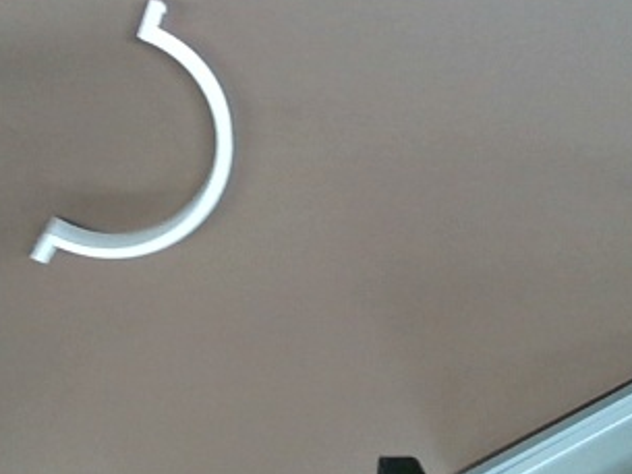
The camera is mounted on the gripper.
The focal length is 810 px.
range to the spot at (575, 406) - 0.649 metres
viewer distance to the spot at (63, 228) - 0.534 metres
the spot at (297, 439) depth value - 0.631 metres
